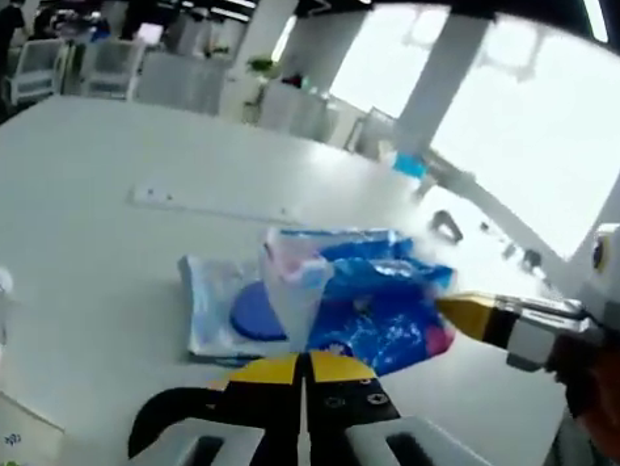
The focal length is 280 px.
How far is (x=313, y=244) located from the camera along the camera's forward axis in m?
0.178

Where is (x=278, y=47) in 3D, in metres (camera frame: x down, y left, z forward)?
(-3.799, 0.597, 4.791)

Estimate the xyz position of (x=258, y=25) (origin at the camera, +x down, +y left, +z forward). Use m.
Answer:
(-4.021, 0.931, 4.242)

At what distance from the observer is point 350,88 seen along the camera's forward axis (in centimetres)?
376.3

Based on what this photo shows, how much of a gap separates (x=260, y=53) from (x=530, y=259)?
18.049ft

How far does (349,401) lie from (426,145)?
9.550 feet

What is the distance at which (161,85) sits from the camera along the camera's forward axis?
3.478 ft

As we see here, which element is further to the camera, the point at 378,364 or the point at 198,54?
the point at 198,54

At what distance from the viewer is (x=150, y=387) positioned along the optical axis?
0.172 meters

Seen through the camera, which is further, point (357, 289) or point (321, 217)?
point (321, 217)

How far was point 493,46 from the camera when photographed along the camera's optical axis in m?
1.825

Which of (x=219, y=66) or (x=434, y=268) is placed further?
(x=219, y=66)

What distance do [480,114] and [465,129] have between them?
21.1 centimetres

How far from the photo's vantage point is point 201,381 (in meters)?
0.200

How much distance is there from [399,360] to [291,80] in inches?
135.01

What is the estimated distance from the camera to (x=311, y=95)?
1.494 meters

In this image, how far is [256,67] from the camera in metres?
2.975
